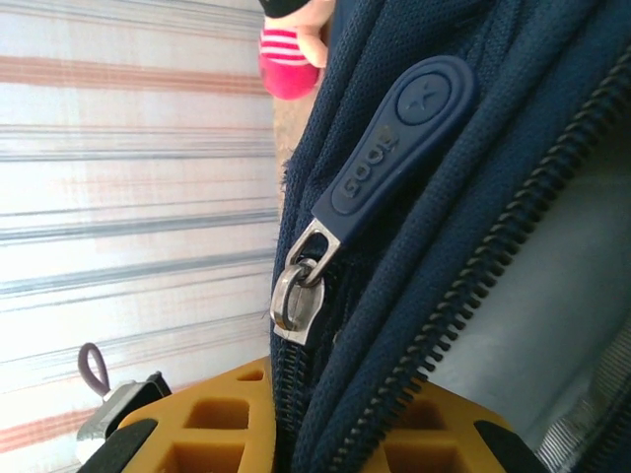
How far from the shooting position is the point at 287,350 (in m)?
0.070

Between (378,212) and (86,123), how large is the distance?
0.622 meters

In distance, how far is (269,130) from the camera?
68.8cm

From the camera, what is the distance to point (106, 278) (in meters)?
0.600

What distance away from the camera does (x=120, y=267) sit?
0.607 meters

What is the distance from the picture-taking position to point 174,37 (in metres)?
0.598

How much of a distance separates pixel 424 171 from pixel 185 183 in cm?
62.2

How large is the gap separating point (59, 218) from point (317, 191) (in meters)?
0.611

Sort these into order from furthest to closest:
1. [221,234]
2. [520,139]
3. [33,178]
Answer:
[221,234], [33,178], [520,139]

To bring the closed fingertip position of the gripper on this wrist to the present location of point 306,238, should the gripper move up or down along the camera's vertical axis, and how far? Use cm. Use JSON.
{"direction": "up", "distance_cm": 3.3}

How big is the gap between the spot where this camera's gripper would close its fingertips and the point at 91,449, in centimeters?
18.8

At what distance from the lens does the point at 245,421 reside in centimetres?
7.2

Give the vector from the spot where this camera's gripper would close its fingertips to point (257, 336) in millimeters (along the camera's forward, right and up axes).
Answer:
(638, -105, -159)

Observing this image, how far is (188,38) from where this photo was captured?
608mm

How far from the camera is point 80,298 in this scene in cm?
58.7

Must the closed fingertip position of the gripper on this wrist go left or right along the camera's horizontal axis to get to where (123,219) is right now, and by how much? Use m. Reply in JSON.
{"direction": "left", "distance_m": 0.295}

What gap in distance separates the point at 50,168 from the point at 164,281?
23.2cm

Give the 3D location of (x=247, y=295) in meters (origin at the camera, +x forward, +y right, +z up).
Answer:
(0.712, -0.119, -0.112)

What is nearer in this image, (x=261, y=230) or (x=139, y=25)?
(x=139, y=25)

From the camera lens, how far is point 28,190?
53.9 cm

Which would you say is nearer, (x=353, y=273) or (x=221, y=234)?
(x=353, y=273)

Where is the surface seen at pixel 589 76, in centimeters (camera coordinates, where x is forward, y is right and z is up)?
(5.2, 3.7, 2.1)

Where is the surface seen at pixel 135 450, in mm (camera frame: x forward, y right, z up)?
(55, -26, -31)

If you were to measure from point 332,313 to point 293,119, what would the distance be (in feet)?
1.697

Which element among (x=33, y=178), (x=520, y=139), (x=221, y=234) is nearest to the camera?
(x=520, y=139)

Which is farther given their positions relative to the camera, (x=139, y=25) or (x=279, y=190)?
(x=279, y=190)
